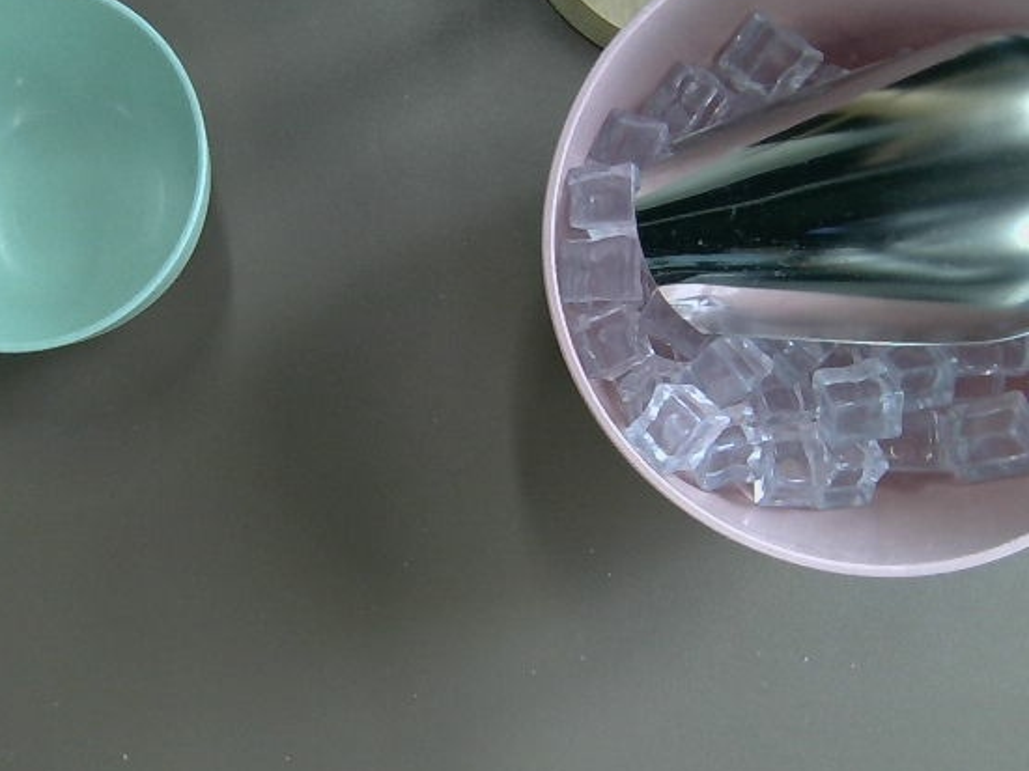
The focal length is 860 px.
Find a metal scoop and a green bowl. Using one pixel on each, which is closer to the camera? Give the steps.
Metal scoop: pixel (856, 211), depth ≈ 25.6 cm
Green bowl: pixel (23, 170), depth ≈ 34.9 cm
Comparison: 25.6 < 34.9
Closer to the camera: metal scoop
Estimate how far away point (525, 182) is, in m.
0.36
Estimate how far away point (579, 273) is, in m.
0.29
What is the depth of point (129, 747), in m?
0.35
